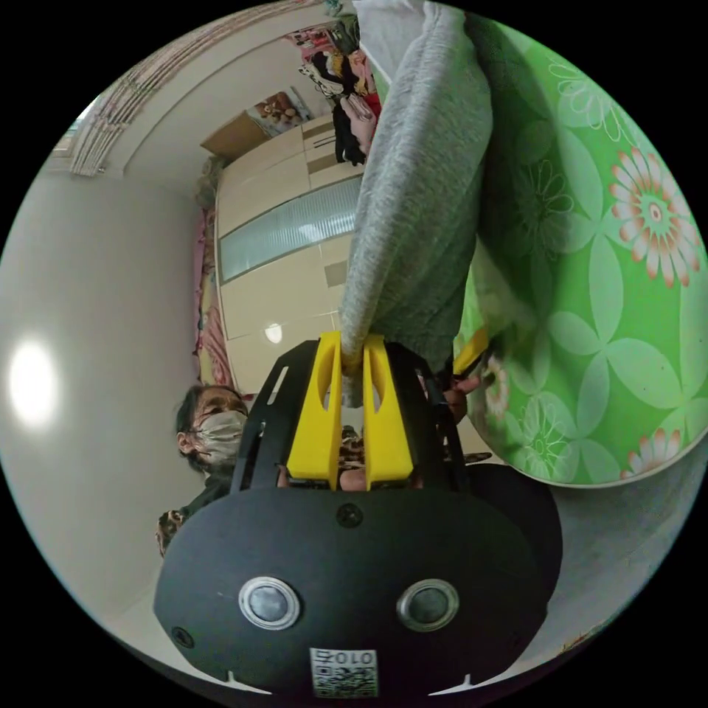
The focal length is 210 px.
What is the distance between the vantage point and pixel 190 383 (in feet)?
6.413
